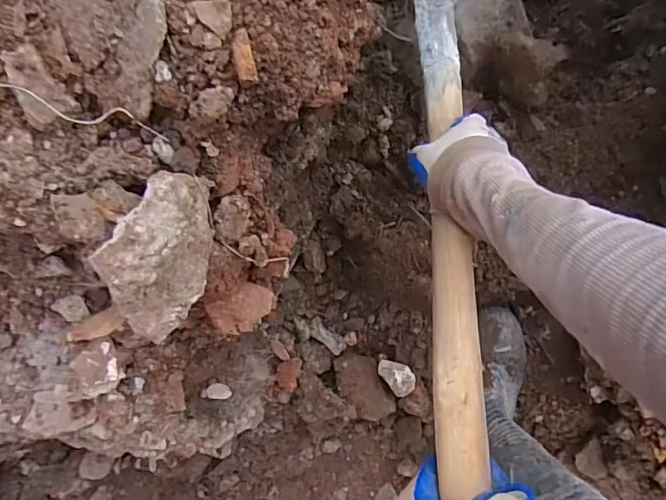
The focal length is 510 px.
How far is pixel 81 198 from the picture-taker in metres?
0.402

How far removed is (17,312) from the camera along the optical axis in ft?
1.921

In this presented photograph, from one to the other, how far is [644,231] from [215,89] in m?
0.315

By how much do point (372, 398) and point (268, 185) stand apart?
0.434 m

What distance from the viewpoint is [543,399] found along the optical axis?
81.3 centimetres

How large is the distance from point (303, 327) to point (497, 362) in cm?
30.6

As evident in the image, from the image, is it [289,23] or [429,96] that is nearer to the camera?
[289,23]

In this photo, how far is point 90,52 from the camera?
39.9 cm

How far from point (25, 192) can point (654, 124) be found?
2.330ft

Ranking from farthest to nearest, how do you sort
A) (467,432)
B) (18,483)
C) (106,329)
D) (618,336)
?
(18,483), (106,329), (467,432), (618,336)

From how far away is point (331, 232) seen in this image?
730mm

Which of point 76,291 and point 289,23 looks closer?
point 289,23

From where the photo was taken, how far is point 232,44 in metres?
0.388

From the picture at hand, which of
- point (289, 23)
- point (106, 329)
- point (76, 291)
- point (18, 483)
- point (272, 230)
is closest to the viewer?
point (289, 23)

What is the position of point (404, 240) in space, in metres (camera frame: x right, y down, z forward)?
(0.094, -0.012, 0.674)

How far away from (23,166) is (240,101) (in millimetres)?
185

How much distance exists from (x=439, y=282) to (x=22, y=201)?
13.92 inches

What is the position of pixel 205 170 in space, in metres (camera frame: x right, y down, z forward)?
(-0.111, -0.069, 0.447)

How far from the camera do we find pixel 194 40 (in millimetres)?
388

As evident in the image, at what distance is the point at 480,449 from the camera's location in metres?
0.351

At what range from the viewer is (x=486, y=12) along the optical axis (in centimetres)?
62.8

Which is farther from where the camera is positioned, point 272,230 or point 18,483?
point 18,483

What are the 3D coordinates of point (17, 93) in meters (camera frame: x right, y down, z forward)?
(-0.249, -0.124, 0.405)
